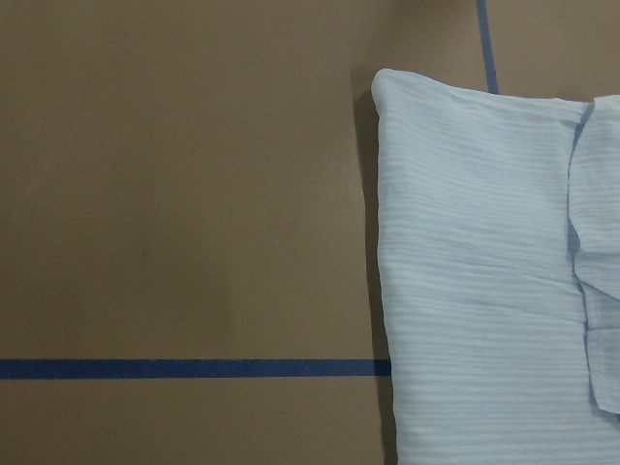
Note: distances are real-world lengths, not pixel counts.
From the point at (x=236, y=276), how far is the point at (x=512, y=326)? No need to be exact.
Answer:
19 centimeters
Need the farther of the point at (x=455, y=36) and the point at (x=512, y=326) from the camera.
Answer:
the point at (x=455, y=36)
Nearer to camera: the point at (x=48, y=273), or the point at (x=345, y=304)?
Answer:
the point at (x=48, y=273)
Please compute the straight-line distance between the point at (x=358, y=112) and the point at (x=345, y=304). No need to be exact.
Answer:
14 centimeters
